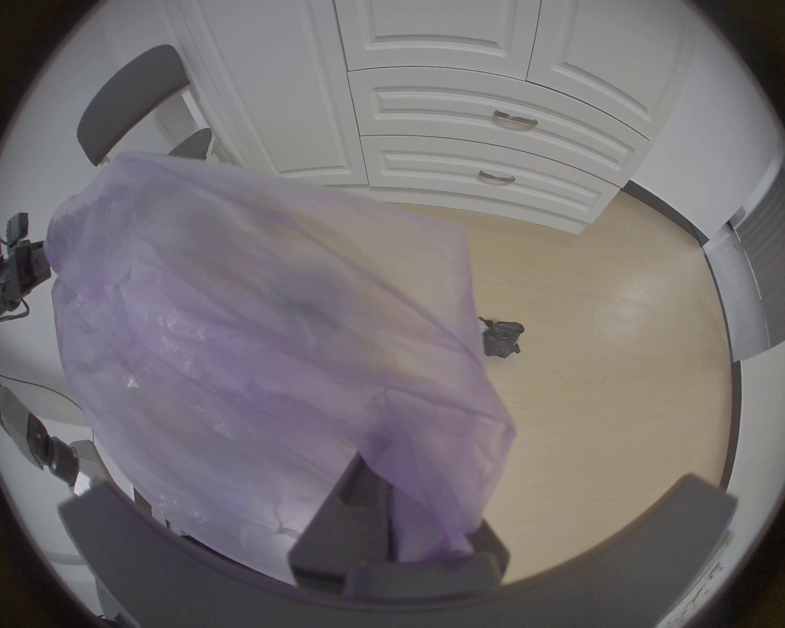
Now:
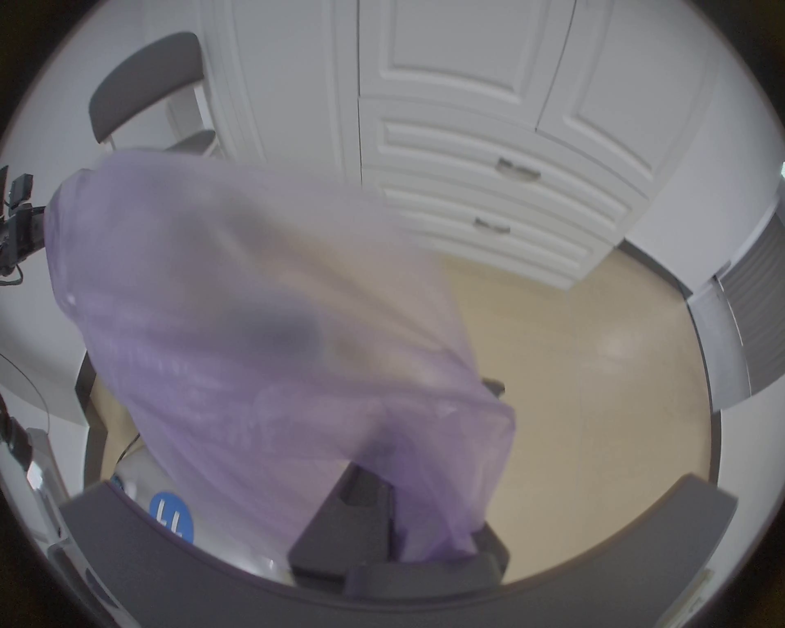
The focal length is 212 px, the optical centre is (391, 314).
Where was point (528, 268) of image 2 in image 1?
[538, 217]
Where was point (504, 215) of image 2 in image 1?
[506, 166]
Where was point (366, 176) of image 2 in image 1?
[366, 145]
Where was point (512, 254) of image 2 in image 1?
[520, 204]
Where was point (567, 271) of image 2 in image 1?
[576, 216]
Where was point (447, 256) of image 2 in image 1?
[456, 212]
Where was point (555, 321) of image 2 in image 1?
[569, 267]
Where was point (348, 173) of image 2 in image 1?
[348, 145]
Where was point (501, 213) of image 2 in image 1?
[503, 164]
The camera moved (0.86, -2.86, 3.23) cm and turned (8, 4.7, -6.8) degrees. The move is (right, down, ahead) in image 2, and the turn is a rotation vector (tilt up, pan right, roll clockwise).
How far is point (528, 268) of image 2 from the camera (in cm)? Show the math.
In image 1: (538, 217)
Lens distortion: too large to triangulate
Estimated depth ≈ 65.1 cm
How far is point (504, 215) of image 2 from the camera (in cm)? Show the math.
In image 1: (506, 166)
Lens distortion: too large to triangulate
Estimated depth ≈ 51.9 cm
